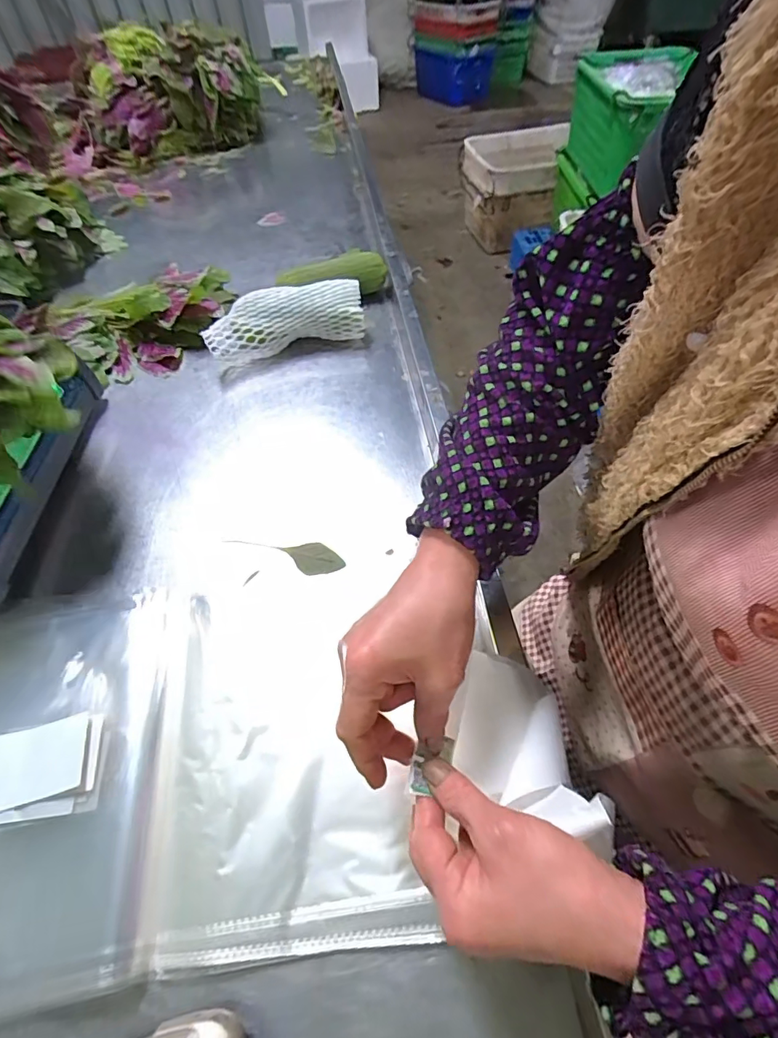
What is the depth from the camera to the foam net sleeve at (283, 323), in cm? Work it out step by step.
Opposite edges: (202, 338), (361, 301)
True span across the view ≈ 22.9 cm
Span in the image = √((361 - 202)² + (338 - 301)²) = 163 px
Focal length ≈ 480 px
Depth = focal length · true span / span in the image = 480 · 22.9 / 163 = 67.4 cm
